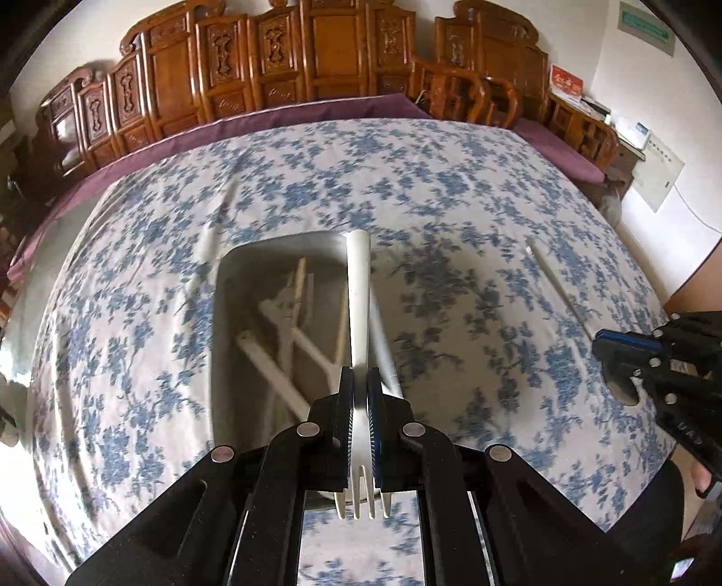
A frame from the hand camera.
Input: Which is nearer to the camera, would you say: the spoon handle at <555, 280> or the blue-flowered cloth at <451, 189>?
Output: the spoon handle
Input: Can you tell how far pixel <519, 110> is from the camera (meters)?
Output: roughly 0.573 m
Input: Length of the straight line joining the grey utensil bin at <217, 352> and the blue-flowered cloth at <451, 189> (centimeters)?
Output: roughly 36.7 cm
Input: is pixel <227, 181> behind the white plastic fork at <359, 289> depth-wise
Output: yes
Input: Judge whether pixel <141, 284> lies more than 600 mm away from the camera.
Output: no
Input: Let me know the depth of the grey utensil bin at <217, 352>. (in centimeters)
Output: roughly 17.8 cm
